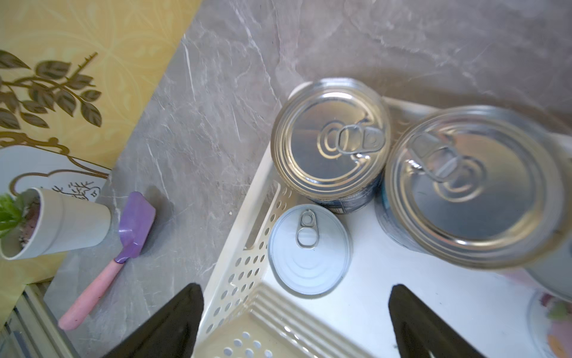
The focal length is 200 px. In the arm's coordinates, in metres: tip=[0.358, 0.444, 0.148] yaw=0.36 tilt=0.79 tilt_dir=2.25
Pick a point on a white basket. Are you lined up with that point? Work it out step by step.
White basket: at (257, 321)
Where the gripper would land if lowered straight down: (323, 272)
Gap right in the image ≈ -0.090 m
Gap up in the image ≈ -0.061 m
Image right, in the arm's axes = (cos(yaw), sin(yaw)) = (cos(0.36), sin(0.36)) = (0.936, 0.352)
Image up, in the arm's axes = (-sin(yaw), cos(yaw)) = (-0.352, 0.936)
Move = gap right * image right + gap up * image up = -0.090 * (0.936, 0.352) + (-0.061) * (-0.352, 0.936) = (-0.063, -0.089) m
Target = tip + move = (0.358, 0.444) + (-0.063, -0.089) = (0.295, 0.355) m
Length of the move = sqrt((-0.063)^2 + (-0.089)^2) = 0.109 m
Lined up (within 0.02 m)? 0.109 >= 0.02, so no
